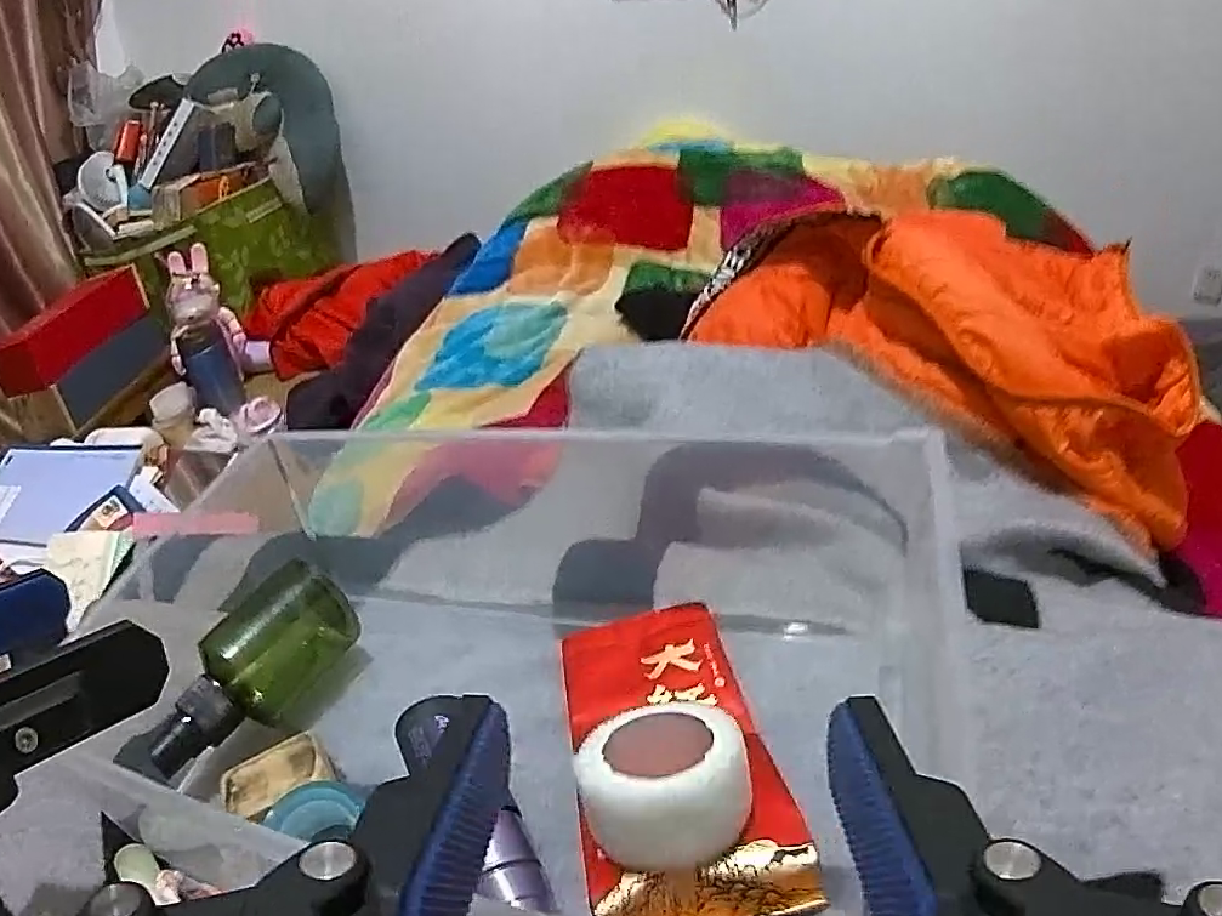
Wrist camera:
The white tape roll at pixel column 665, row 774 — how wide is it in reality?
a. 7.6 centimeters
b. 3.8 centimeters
b.
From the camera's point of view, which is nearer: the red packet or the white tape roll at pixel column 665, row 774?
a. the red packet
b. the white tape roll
b.
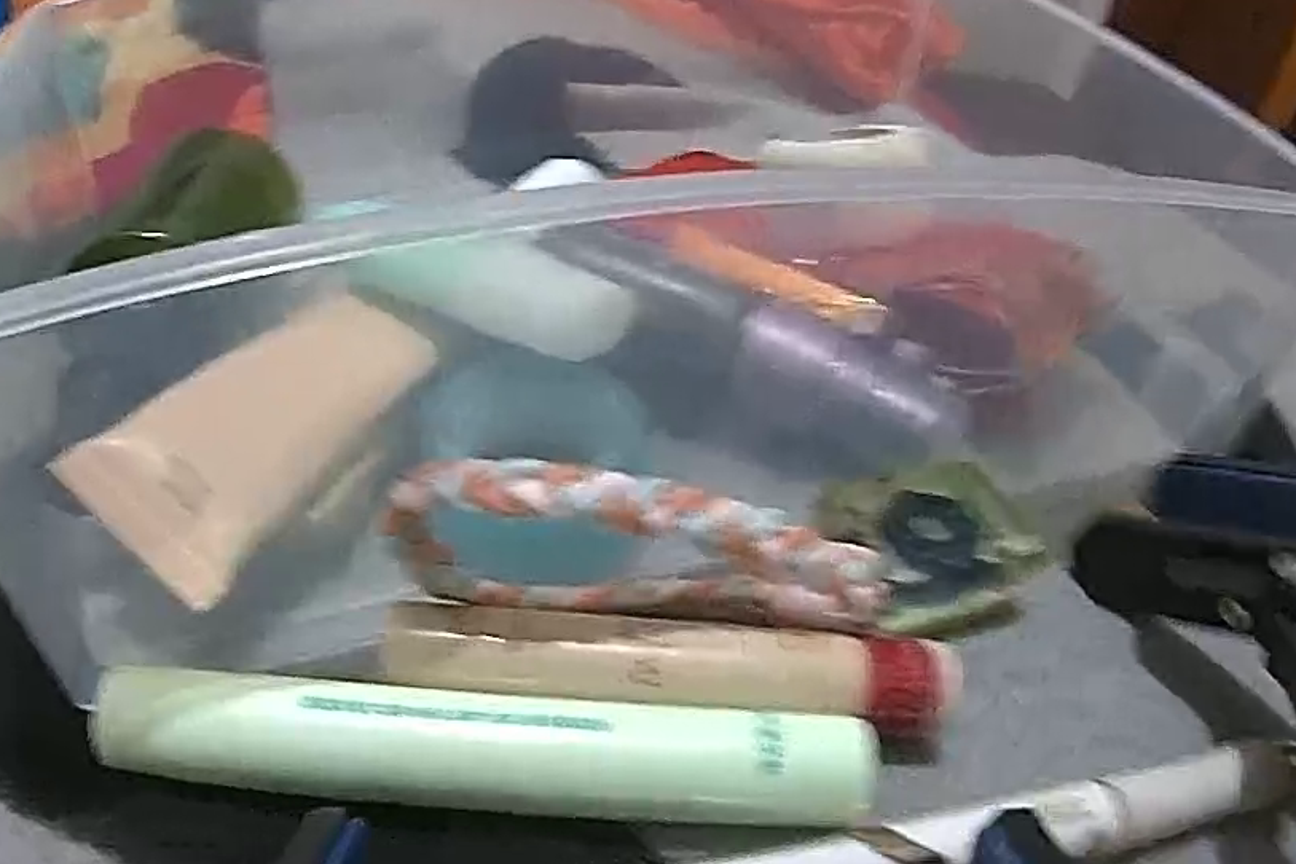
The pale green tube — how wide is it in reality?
1.4 centimeters
